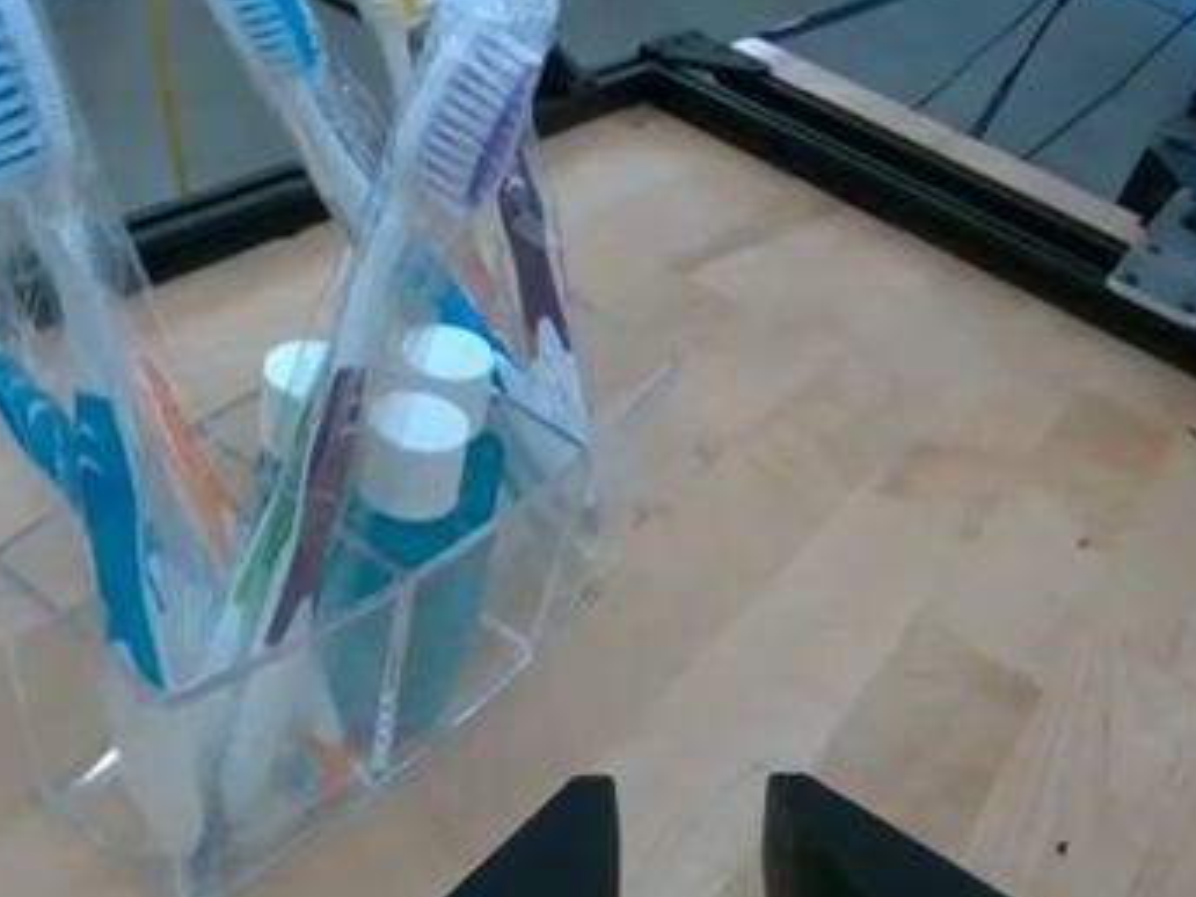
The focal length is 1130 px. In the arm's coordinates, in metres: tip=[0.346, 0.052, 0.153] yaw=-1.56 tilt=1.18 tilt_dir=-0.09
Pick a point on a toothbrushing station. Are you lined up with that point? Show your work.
Toothbrushing station: pixel (293, 575)
Going straight down, the gripper lands: below the image
Gap right in the image ~ -0.051 m
Gap up in the image ~ 0.105 m
Image right, in the arm's axes = (cos(yaw), sin(yaw)) = (cos(-1.56), sin(-1.56)) = (0.011, -1.000)
Image up, in the arm's axes = (-sin(yaw), cos(yaw)) = (1.000, 0.011)
Move = gap right * image right + gap up * image up = -0.051 * (0.011, -1.000) + 0.105 * (1.000, 0.011) = (0.104, 0.052) m
Target = tip + move = (0.346, 0.052) + (0.104, 0.052) = (0.450, 0.104) m
Distance to move = sqrt(0.104**2 + 0.052**2) = 0.116 m
Lined up (within 0.02 m)? 0.116 >= 0.02, so no
